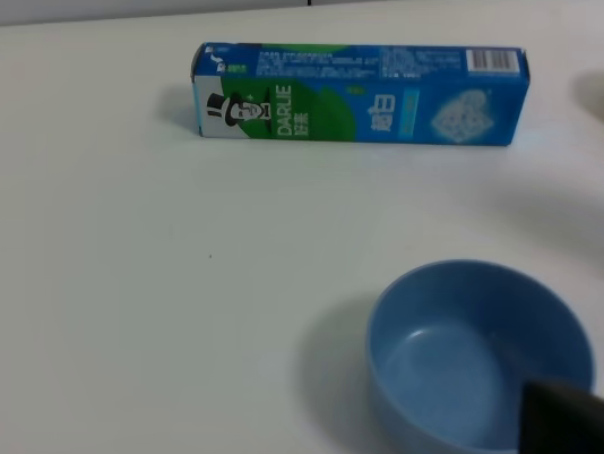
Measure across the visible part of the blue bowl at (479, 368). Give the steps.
Actual span ≈ 11.7 cm
Edges: (392, 439), (542, 285)
Apparent span = √((542 − 392)² + (439 − 285)²) = 215 px
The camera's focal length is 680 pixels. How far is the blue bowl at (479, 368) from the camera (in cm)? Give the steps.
Depth = focal length × actual span ÷ apparent span = 680 × 11.7 ÷ 215 = 37.0 cm
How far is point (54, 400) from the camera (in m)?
0.403
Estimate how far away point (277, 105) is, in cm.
50.9
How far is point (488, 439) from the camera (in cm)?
37.2
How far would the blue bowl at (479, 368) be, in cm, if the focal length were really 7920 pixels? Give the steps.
Depth = focal length × actual span ÷ apparent span = 7920 × 11.7 ÷ 215 = 431.0 cm
